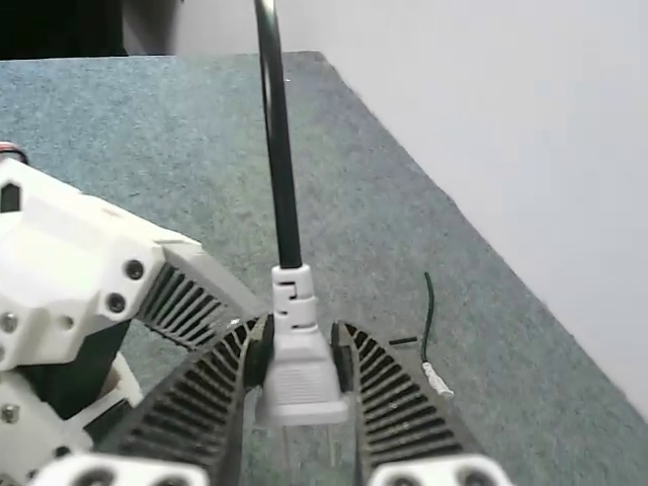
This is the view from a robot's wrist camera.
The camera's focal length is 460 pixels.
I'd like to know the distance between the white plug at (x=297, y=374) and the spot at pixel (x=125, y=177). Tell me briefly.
Roughly 44 cm in a straight line.

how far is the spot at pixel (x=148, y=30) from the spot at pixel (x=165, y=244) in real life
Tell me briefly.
Close to 159 cm.

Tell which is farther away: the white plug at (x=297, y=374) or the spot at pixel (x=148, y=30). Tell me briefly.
I think the spot at pixel (x=148, y=30).

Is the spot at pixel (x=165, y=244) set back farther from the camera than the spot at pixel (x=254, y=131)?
No

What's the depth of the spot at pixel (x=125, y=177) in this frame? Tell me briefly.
It's roughly 49 cm from the lens.

